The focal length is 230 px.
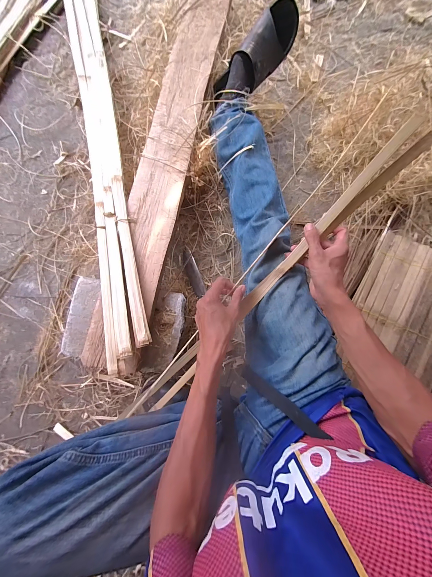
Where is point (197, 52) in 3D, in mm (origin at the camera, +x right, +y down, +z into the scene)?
(-50, -641, 614)

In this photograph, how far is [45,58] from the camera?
0.692 metres

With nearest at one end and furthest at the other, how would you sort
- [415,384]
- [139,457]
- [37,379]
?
[415,384] < [139,457] < [37,379]

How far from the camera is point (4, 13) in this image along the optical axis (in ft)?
2.182

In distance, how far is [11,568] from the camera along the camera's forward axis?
25.3 centimetres

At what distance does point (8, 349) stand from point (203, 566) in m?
0.724

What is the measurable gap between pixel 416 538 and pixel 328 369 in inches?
9.49

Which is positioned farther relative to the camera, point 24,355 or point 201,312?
point 24,355

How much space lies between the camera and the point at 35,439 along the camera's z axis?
0.640 m

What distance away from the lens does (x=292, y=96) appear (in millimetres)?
691

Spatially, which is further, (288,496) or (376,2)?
(376,2)

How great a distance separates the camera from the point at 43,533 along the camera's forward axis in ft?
0.877

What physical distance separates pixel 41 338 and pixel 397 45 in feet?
4.443

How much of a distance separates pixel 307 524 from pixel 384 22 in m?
1.204

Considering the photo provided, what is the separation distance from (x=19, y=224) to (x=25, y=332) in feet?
1.048

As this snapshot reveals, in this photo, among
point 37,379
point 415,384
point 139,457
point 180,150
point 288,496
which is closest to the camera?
point 288,496

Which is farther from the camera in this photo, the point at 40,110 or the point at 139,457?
the point at 40,110

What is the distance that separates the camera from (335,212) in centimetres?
41.5

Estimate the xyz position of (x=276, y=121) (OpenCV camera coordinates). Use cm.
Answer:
(18.3, -50.5, 68.8)

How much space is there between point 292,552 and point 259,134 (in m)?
0.742

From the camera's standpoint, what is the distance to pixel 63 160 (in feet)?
2.246

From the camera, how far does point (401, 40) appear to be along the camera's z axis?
2.208 feet

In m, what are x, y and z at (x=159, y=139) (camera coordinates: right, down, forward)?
(-0.147, -0.387, 0.589)
